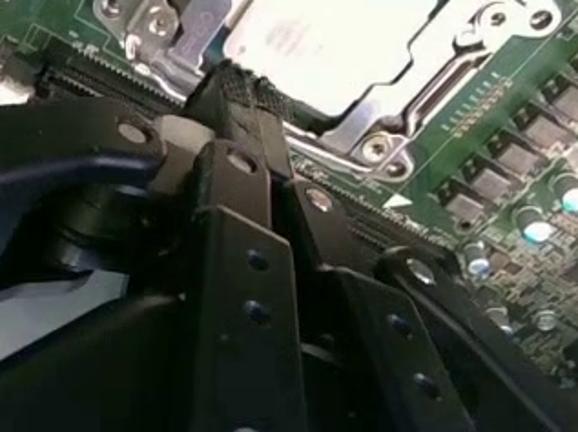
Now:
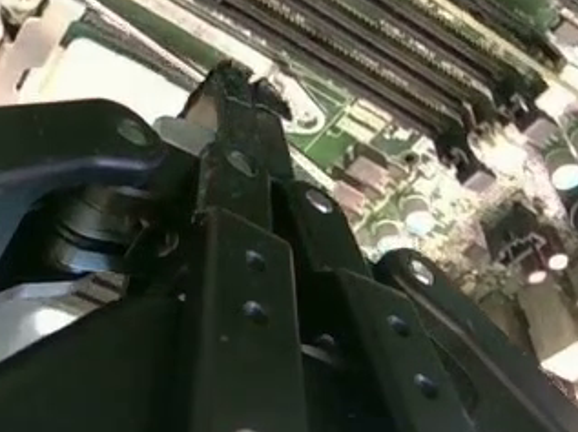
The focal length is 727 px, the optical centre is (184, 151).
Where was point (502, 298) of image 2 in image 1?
out of view
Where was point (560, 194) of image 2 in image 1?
out of view
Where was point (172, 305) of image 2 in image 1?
on the gripper
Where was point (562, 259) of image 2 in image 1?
out of view
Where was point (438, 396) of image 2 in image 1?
on the gripper
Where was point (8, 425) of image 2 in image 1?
on the gripper
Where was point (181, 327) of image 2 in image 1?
on the gripper
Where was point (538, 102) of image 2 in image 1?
out of view
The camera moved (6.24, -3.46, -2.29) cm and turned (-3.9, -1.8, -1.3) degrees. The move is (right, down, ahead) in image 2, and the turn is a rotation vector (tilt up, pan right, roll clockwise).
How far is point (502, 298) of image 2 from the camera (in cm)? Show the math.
In image 1: out of view, so can't triangulate
Depth ≈ 23.2 cm
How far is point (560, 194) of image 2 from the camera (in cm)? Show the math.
In image 1: out of view, so can't triangulate
Depth ≈ 20.6 cm
